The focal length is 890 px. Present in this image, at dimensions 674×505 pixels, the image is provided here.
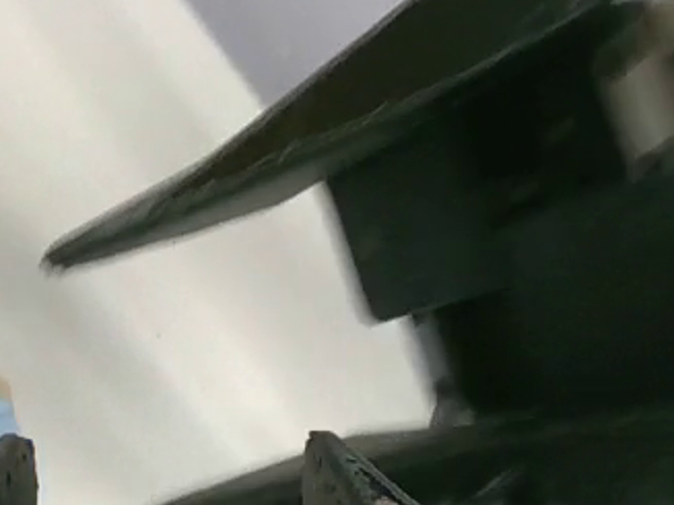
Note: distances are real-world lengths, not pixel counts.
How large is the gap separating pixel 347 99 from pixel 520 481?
78 millimetres

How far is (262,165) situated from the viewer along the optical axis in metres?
0.176

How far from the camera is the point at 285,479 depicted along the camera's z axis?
19.2cm

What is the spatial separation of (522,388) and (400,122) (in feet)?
0.200

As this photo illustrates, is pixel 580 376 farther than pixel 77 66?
No

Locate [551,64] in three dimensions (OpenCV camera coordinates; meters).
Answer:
(0.037, -0.033, 0.172)

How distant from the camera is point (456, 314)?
201 millimetres

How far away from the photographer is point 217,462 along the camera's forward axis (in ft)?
1.244

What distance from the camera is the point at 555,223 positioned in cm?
17.9

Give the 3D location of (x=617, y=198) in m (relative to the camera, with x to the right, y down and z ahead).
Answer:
(0.049, -0.009, 0.171)

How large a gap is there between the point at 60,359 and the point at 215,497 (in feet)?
0.528

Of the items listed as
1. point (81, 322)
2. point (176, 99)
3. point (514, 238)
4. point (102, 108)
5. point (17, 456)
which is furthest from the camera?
point (176, 99)

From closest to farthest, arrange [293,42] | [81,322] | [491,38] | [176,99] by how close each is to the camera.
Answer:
[491,38] < [81,322] < [176,99] < [293,42]

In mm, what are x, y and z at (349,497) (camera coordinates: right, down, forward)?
(1, 30, 110)

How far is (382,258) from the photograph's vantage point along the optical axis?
0.209 metres

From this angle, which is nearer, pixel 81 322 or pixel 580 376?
pixel 580 376

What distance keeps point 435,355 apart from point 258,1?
1.478ft

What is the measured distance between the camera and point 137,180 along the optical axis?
0.422m

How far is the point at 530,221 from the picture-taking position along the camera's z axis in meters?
0.182

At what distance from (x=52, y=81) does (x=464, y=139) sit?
27.4cm

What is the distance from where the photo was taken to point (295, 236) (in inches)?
20.53

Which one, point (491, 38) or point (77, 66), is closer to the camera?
point (491, 38)
